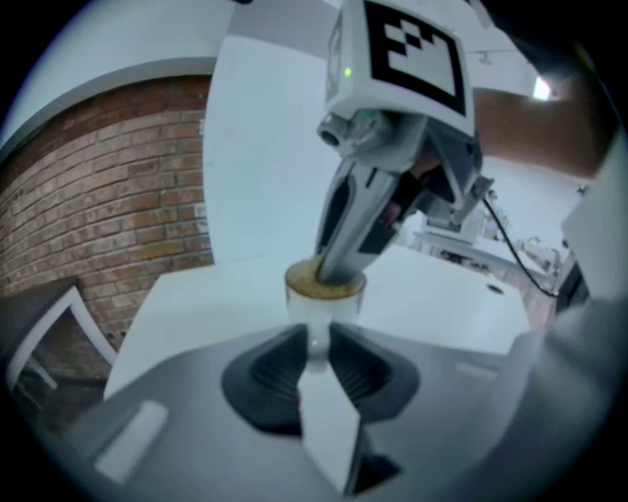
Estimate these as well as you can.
Q: How far away does the cup sit from the point where this was shot (centimeters)?
A: 11.6 centimetres
Q: What's the camera depth reading for point (291, 256) (centimeters)?
A: 43.2 centimetres
Q: Let me know the depth of point (228, 197). [centimeters]
A: 32.9 centimetres
